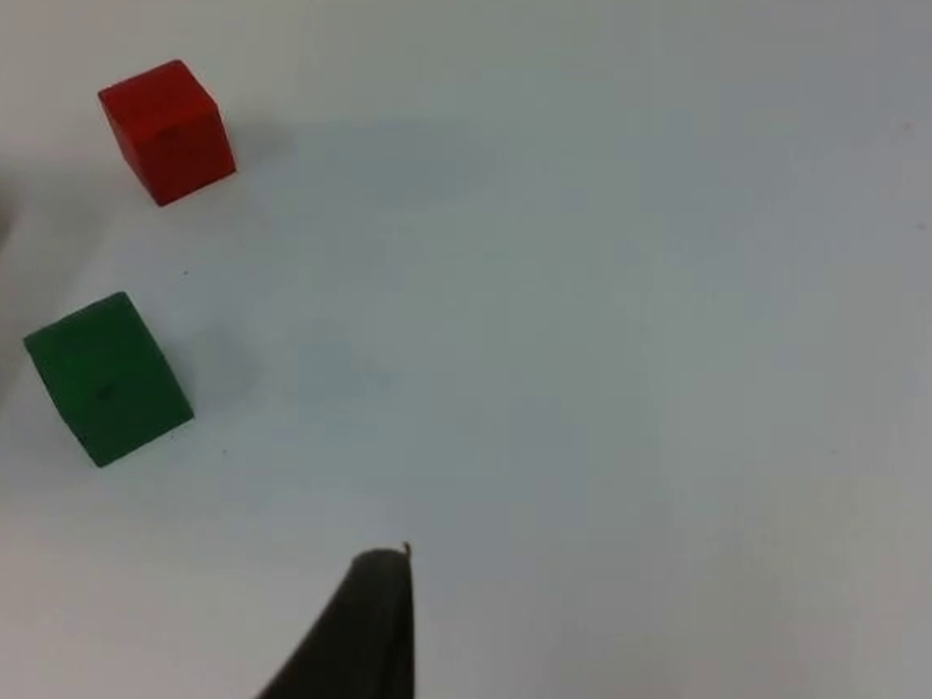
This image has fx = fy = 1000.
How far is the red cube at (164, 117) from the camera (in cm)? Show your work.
Physical span ≈ 6.7 cm
Opposite edges: (144, 72), (196, 189)
Apparent span = √((196 - 144)² + (189 - 72)²) = 128 px
Depth = focal length × physical span / apparent span = 1000 × 6.7 / 128 = 52.3 cm
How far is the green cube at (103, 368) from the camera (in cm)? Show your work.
Physical span ≈ 6.7 cm
Opposite edges: (74, 314), (144, 445)
Apparent span = √((144 - 74)² + (445 - 314)²) = 149 px
Depth = focal length × physical span / apparent span = 1000 × 6.7 / 149 = 45.0 cm
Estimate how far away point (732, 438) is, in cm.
46.0
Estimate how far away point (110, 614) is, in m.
0.423
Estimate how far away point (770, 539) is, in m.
0.431
